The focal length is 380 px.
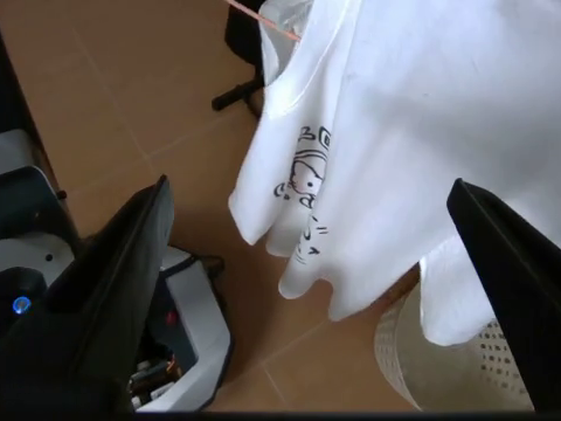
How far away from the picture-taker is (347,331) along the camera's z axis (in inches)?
47.55

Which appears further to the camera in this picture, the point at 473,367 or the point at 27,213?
the point at 473,367

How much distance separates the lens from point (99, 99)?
140.5 cm

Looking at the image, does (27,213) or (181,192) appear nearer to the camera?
(27,213)

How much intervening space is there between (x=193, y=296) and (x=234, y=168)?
1.780 ft

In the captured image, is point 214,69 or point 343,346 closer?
point 343,346

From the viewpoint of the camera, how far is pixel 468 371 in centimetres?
115.0

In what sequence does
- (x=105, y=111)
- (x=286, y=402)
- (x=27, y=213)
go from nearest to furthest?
1. (x=27, y=213)
2. (x=286, y=402)
3. (x=105, y=111)

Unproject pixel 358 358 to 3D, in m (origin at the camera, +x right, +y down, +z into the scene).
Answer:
(0.246, 0.468, 1.183)

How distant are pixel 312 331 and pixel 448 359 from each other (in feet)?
1.430

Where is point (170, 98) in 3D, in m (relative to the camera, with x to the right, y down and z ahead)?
(-0.417, -0.422, 1.431)

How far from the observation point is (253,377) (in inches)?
45.26

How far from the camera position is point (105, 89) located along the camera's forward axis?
4.657 feet

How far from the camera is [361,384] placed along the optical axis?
3.809 ft

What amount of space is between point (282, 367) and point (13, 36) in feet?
5.211

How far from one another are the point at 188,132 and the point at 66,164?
1.438 feet

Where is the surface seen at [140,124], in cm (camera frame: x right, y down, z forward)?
(-51.2, -31.5, 138.8)

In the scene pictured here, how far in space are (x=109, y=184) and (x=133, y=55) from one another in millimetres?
540

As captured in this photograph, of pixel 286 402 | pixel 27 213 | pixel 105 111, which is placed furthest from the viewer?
pixel 105 111

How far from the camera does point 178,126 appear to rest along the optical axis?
4.585 ft

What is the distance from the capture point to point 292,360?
3.834 ft

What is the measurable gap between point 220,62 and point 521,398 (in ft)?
4.831

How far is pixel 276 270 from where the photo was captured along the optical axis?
1.251 m
